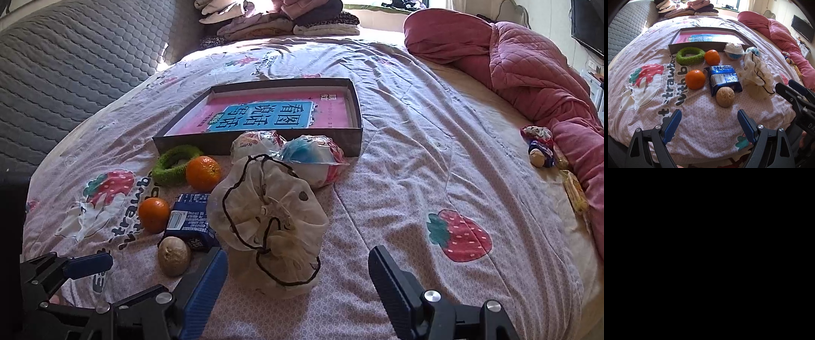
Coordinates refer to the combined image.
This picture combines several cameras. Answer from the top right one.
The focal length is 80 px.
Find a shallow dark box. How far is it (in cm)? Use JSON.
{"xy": [701, 45], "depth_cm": 20.4}
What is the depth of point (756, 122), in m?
0.121
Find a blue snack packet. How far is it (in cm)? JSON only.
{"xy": [723, 78], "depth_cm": 14.5}
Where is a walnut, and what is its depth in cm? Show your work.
Pixel: (725, 97)
Edge pixels: (725, 86), (725, 107)
Apparent size = 107 - 86 = 21 px
Real size ~ 3.5 cm
Distance = focal length * real size / apparent size = 80 * 3.5 / 21 = 13.3 cm
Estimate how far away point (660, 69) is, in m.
0.166
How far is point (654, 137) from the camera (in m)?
0.050
